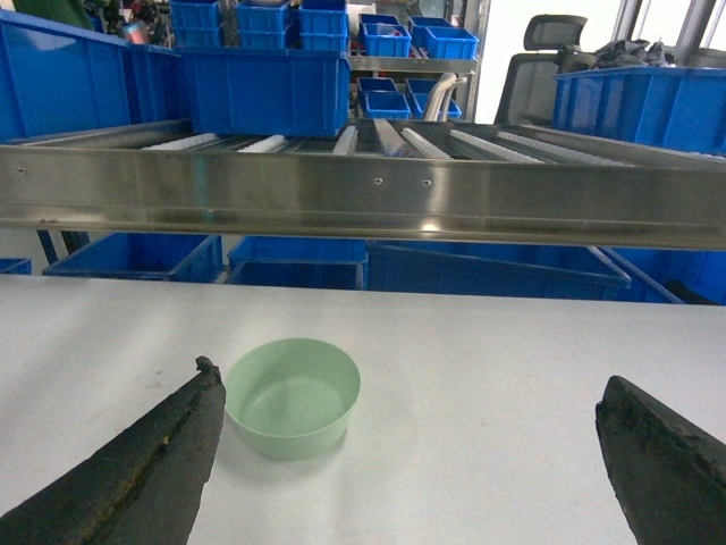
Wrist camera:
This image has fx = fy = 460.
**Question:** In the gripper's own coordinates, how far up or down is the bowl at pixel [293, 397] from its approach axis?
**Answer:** down 24.7cm

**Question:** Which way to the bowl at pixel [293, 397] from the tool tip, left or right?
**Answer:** left

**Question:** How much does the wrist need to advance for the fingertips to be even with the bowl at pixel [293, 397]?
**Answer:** 24.8cm

